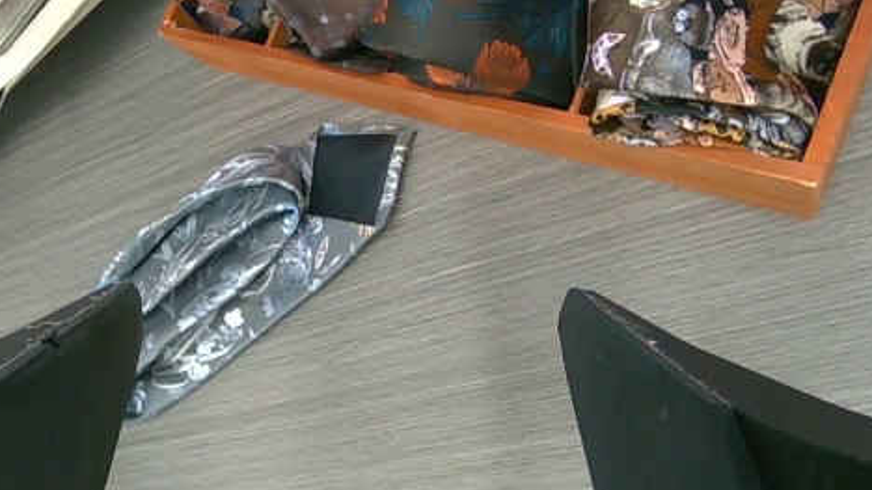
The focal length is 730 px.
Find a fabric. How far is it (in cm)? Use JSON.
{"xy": [286, 217], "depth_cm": 38.1}
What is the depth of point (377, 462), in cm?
34.0
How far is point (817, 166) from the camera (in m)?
0.24
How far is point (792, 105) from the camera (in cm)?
23.8
